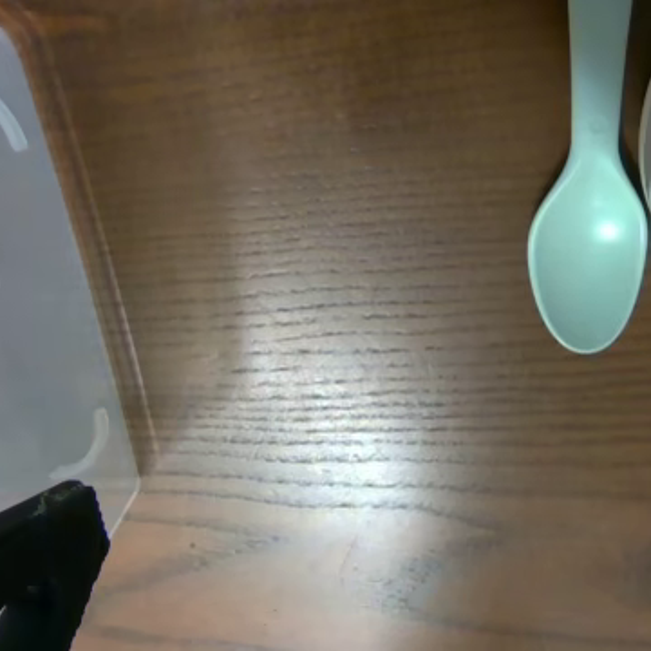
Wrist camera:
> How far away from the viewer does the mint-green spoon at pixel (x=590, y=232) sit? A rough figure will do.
roughly 16 cm
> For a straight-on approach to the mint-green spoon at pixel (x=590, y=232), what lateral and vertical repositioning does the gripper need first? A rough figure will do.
right 6 cm, then up 3 cm
